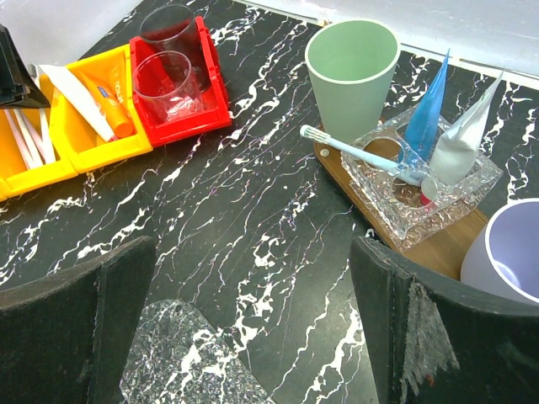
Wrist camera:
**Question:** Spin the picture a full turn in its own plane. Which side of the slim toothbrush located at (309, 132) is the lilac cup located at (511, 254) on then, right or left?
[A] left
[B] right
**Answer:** B

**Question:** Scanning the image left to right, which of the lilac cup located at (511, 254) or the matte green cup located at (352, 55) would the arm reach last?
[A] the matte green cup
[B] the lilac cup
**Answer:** B

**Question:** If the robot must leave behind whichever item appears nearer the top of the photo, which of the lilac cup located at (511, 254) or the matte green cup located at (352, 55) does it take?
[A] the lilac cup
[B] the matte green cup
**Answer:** A

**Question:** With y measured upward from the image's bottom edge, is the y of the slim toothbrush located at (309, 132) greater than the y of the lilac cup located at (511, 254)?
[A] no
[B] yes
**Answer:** B

